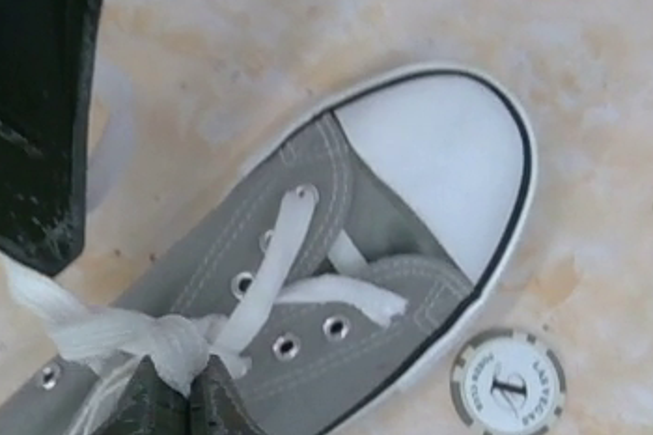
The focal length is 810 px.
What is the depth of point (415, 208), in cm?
24.8
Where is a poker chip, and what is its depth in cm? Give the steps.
Pixel: (512, 385)
Opposite edges: (450, 386), (564, 386)
Apparent size = 564 - 450 = 114 px
Physical size: about 4.0 cm
Depth = focal length * physical size / apparent size = 810 * 4.0 / 114 = 28.4 cm
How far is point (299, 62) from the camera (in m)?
0.30
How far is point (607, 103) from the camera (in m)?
0.30
